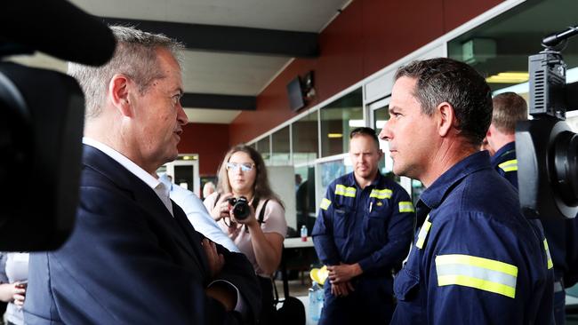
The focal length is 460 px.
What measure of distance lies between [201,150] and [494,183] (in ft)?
42.4

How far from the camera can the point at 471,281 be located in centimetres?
94

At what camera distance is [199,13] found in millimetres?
5473

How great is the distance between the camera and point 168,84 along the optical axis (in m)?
1.07

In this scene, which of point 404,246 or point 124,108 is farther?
point 404,246

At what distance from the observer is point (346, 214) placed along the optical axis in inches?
108

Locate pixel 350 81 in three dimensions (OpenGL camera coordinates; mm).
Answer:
(693, 913, -5195)

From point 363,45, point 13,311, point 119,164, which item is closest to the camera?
point 119,164

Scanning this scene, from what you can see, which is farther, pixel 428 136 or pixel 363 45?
pixel 363 45

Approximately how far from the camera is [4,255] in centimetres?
206

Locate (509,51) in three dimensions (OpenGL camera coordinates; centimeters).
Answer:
(135, 68, -284)

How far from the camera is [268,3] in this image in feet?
17.1

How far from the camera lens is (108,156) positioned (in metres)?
0.95

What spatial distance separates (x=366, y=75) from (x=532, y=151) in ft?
13.8

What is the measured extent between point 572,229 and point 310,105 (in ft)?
16.4

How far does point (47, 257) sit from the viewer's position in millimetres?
818

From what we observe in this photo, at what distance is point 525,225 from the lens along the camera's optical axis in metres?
1.02

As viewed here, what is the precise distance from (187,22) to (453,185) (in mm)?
5202

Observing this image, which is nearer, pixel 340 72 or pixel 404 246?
pixel 404 246

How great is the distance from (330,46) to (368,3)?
1189 mm

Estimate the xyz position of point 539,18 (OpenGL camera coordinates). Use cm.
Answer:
(140, 81, -259)

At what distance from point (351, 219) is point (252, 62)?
5556 mm

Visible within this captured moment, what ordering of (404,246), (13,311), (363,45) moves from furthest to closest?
(363,45), (404,246), (13,311)
